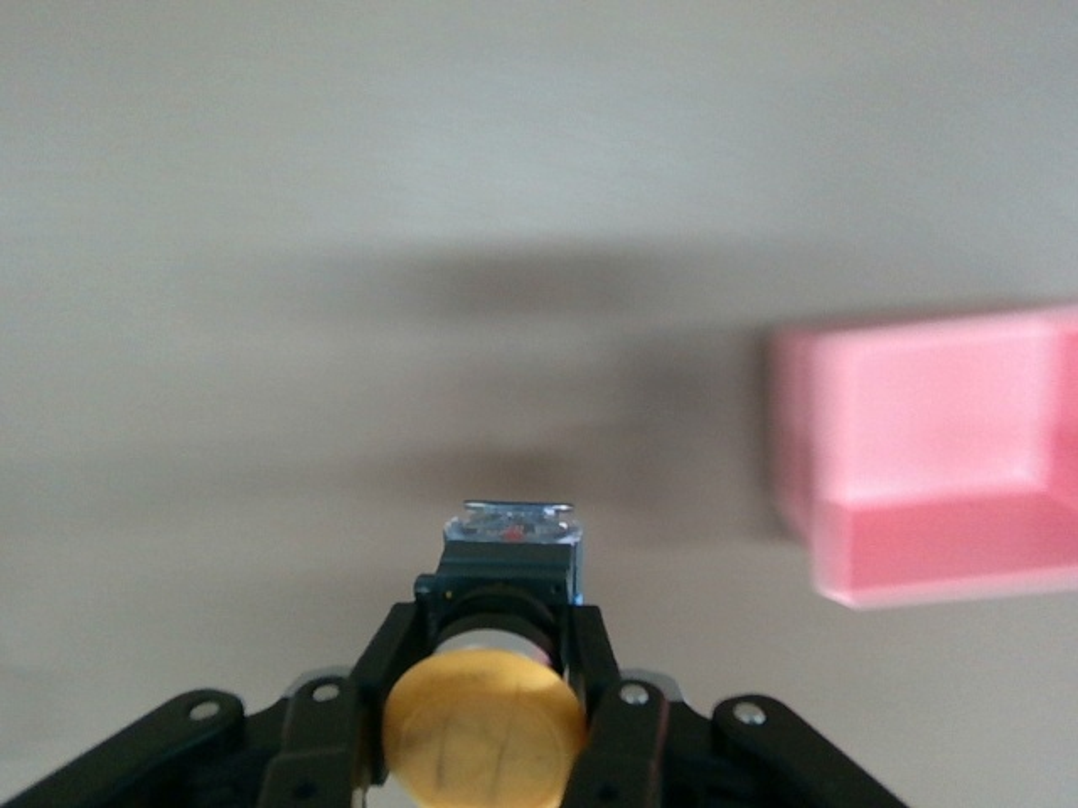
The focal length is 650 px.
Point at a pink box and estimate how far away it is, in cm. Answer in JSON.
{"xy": [935, 445], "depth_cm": 32.1}
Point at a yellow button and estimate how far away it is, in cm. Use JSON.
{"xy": [485, 733], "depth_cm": 11.6}
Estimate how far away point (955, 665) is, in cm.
35.6
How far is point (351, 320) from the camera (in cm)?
29.9
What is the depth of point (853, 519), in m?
0.32
